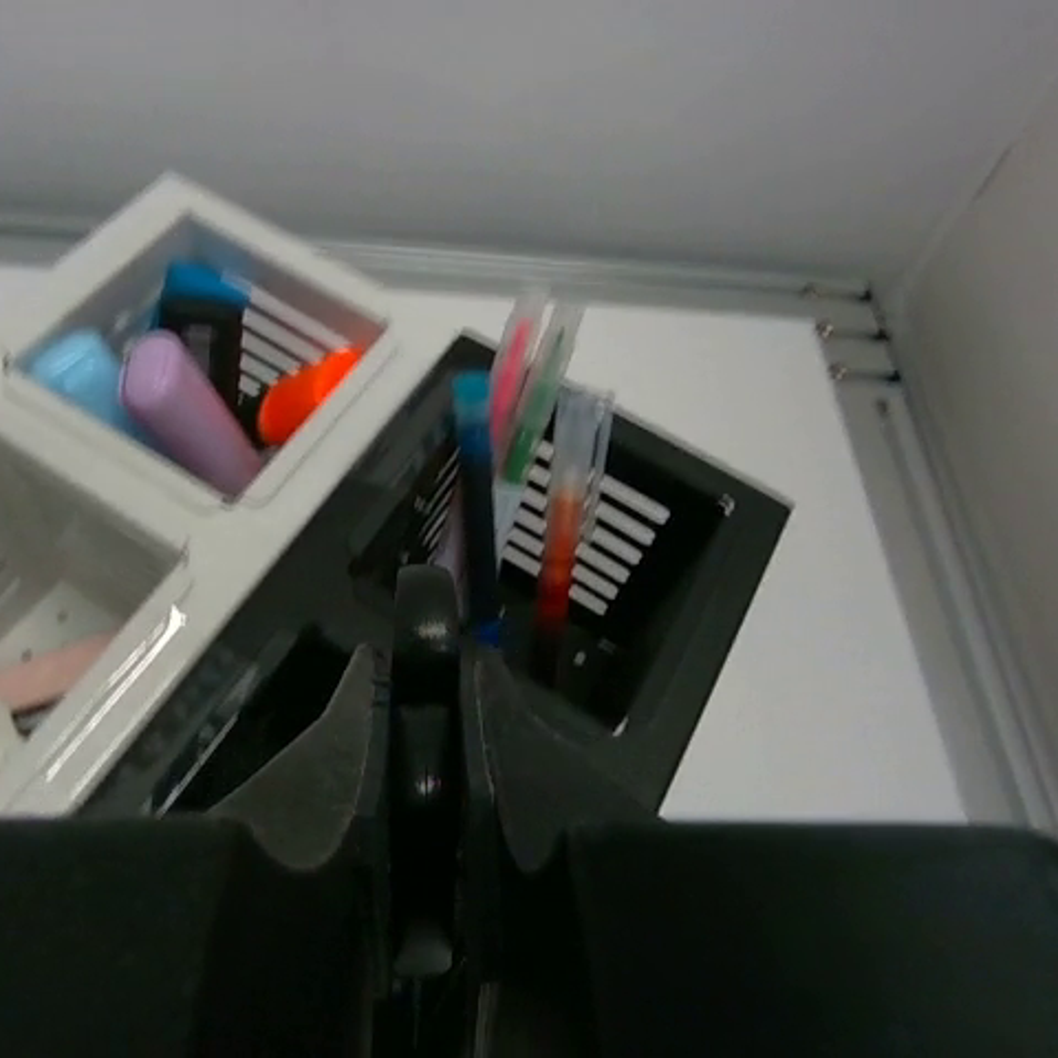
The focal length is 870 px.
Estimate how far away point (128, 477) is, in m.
0.216
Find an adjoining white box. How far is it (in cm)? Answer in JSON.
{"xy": [311, 309], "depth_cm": 26.0}
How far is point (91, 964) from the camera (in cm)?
3.1
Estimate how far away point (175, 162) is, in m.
0.440
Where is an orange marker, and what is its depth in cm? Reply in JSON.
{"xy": [292, 397], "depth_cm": 26.5}
